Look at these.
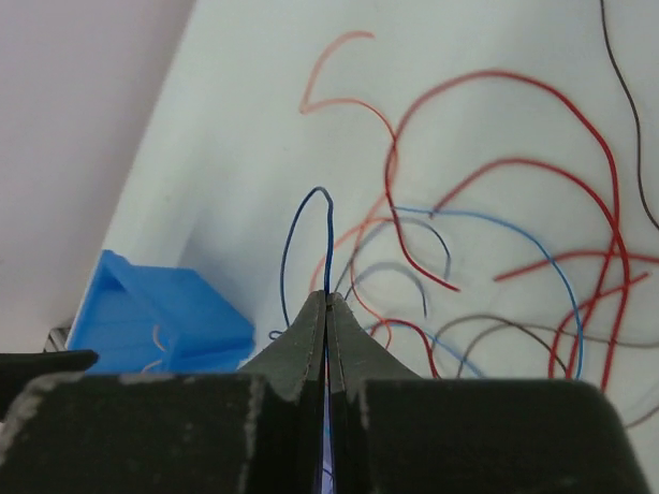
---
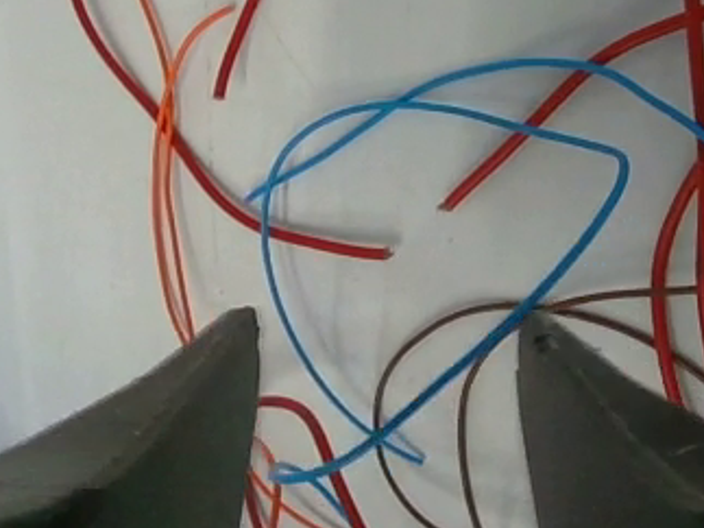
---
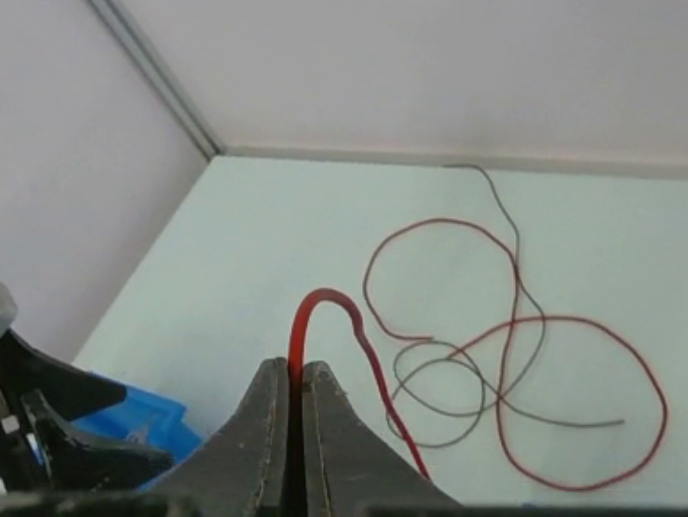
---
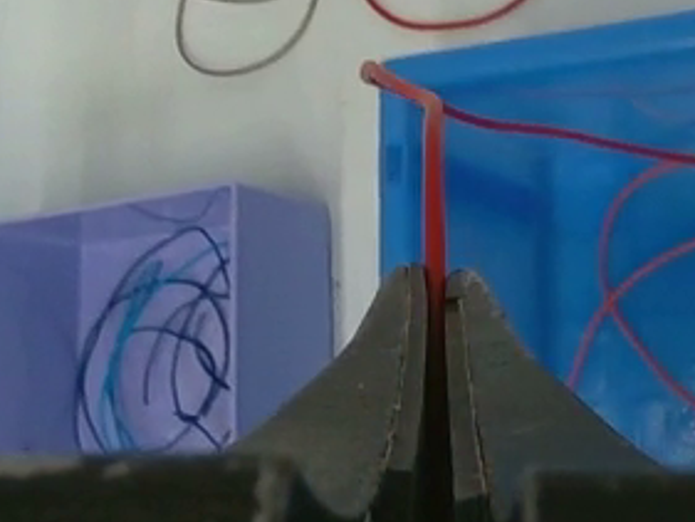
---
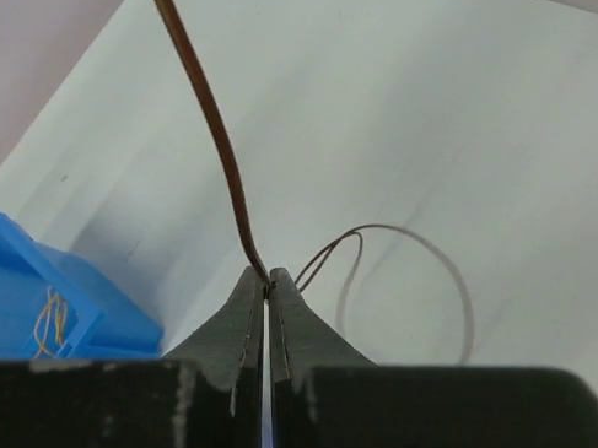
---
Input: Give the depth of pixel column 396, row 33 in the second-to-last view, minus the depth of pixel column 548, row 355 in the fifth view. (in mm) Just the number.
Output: 119
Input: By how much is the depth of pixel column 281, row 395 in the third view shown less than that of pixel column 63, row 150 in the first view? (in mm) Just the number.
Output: 453
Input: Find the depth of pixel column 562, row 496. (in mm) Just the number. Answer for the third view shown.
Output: 557
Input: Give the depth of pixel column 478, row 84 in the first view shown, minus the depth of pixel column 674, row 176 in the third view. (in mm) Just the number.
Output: -373
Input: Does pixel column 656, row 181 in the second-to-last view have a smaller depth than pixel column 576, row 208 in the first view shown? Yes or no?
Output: No
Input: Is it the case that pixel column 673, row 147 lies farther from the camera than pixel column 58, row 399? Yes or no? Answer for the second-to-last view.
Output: No
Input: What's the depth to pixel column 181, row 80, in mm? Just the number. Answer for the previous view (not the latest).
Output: 521
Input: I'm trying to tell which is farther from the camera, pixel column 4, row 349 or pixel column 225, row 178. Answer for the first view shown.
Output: pixel column 4, row 349
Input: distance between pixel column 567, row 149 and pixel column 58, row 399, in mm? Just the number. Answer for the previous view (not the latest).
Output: 298
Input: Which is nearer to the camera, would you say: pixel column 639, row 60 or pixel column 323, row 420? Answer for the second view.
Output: pixel column 639, row 60
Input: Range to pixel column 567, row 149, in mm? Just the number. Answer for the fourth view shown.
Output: 384
